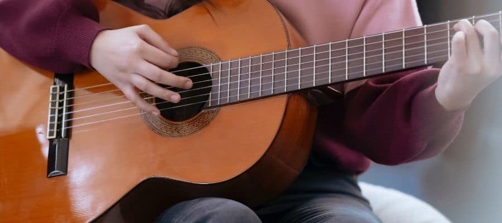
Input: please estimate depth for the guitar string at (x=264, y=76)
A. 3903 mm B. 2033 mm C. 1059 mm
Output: C
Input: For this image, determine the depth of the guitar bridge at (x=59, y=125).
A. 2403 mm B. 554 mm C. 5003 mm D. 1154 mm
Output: D
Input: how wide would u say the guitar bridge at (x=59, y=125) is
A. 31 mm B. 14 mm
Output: A
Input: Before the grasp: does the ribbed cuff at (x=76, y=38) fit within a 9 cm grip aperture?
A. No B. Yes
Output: B
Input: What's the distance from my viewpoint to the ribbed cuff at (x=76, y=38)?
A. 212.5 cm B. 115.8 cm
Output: B
